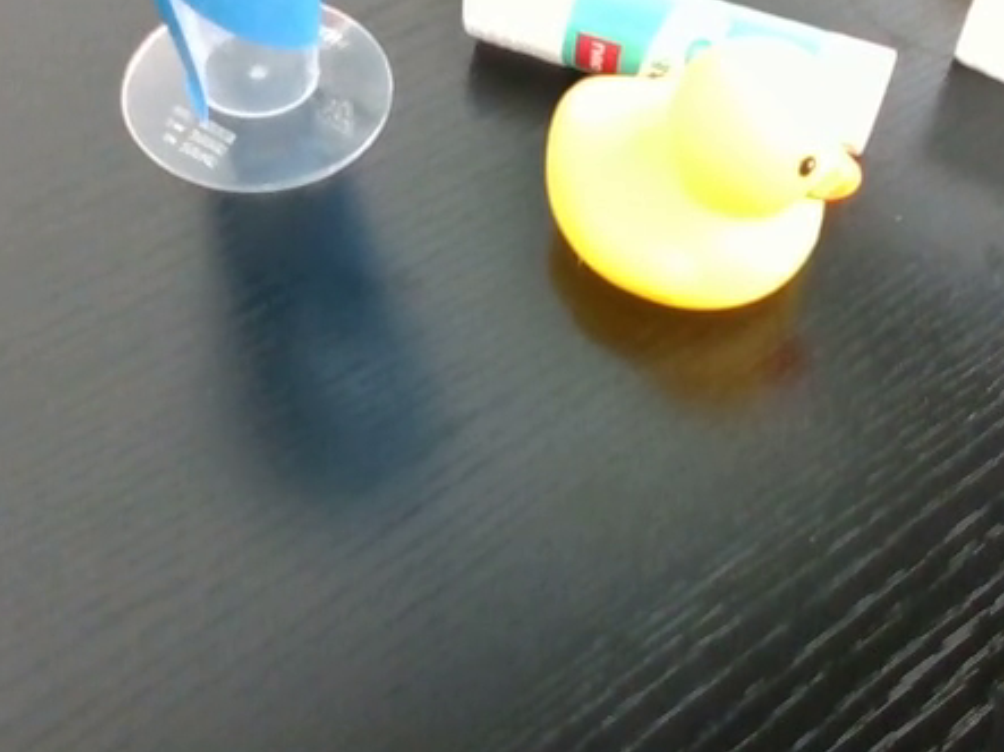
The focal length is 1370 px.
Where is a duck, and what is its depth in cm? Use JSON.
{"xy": [694, 177], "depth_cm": 23.3}
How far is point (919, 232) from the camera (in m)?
0.262
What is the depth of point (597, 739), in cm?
20.3
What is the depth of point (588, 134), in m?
0.244
